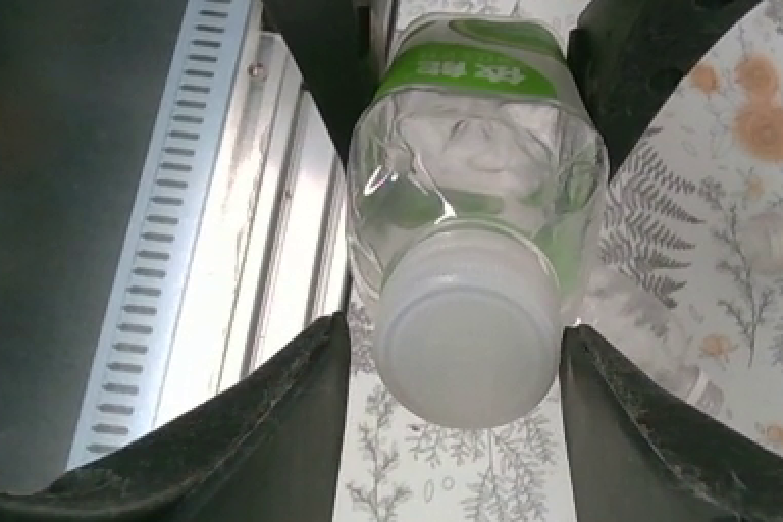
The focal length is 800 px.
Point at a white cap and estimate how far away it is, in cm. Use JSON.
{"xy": [470, 323], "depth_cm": 13.1}
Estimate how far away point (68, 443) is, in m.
0.424
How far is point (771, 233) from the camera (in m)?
0.458
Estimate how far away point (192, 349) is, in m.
0.447
